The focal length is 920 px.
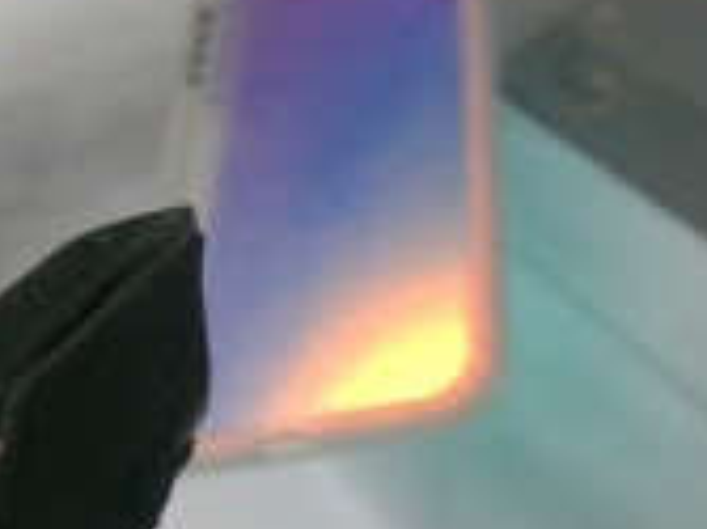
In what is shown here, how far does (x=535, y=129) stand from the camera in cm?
29.8

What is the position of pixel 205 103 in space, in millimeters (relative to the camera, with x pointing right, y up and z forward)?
(-33, 37, 215)

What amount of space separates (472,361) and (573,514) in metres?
0.10

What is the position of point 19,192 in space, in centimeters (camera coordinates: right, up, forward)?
(-11.7, 2.7, 35.1)

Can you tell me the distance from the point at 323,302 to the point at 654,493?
10.7 cm

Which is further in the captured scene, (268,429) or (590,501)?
(590,501)

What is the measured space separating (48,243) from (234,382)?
0.19m

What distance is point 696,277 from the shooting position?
248 mm

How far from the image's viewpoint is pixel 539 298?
260mm

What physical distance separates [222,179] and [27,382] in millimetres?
132

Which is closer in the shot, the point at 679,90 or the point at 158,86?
the point at 679,90

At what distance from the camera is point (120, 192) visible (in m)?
0.34

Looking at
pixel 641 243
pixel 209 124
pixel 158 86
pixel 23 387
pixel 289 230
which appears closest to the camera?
pixel 23 387

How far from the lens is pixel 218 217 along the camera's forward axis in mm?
192

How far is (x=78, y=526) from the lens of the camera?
0.246ft

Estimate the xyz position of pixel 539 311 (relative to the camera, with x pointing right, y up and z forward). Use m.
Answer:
(0.053, -0.013, 0.258)

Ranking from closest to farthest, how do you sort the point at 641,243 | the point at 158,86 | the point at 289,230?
the point at 289,230
the point at 641,243
the point at 158,86

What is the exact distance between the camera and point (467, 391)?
0.452 feet

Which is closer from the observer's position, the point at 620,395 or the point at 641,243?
the point at 620,395

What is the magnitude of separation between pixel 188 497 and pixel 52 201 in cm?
13.5

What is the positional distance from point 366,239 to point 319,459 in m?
0.10

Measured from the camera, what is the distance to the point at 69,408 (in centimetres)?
7.3

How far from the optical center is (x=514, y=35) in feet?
0.89
